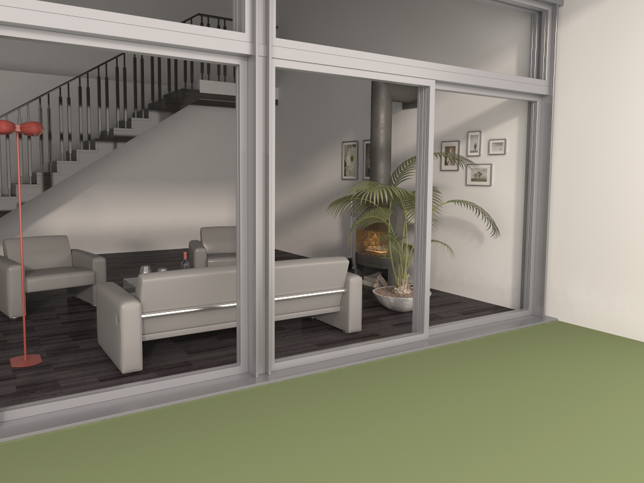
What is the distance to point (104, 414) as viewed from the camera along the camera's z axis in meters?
3.27

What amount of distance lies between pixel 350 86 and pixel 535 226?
12.6 ft

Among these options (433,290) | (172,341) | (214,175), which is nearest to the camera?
(172,341)

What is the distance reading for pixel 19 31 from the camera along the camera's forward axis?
3049mm

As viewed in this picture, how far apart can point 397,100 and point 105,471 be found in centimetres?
548

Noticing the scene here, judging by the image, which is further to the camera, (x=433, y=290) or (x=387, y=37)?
(x=387, y=37)

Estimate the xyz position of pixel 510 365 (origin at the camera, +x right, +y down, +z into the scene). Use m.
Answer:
(1.43, 1.10, 4.22)

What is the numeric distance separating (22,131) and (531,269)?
15.4ft

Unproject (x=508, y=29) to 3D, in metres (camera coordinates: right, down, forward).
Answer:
(1.98, -2.02, 5.92)

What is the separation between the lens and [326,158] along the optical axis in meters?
8.98

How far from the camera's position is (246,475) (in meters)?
2.66

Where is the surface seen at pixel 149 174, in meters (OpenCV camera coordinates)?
(-3.12, -0.82, 10.08)

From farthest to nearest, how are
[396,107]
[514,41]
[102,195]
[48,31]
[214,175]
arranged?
1. [214,175]
2. [102,195]
3. [396,107]
4. [514,41]
5. [48,31]

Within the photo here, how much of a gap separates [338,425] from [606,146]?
362cm

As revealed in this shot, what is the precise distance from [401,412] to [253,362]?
3.63 feet

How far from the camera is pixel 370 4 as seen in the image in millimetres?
7879

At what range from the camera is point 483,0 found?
5.08 metres

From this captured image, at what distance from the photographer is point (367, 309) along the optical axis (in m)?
5.92

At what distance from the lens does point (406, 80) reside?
14.6 ft

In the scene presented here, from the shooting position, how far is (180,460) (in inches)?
110

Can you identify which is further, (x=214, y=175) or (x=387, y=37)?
(x=214, y=175)

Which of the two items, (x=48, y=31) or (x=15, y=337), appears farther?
(x=15, y=337)

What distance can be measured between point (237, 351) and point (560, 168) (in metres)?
3.60
